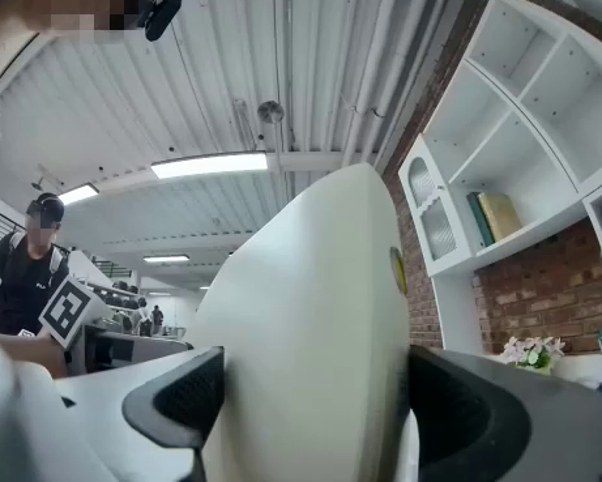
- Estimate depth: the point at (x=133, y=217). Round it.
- Looks like 3.1 m.
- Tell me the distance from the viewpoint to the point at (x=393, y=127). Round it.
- Its depth is about 1.4 m.
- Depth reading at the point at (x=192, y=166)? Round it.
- About 1.8 m from the camera.
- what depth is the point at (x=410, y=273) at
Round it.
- Looks like 1.5 m.
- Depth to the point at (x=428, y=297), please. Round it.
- Roughly 1.3 m.
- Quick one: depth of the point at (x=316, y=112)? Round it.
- Roughly 1.8 m from the viewpoint.
